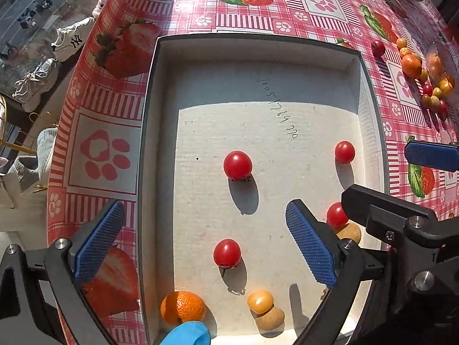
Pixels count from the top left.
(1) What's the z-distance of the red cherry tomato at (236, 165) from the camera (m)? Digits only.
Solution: 0.151
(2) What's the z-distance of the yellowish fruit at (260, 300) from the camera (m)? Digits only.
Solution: 0.124
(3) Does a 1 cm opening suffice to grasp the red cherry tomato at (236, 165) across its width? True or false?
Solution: false
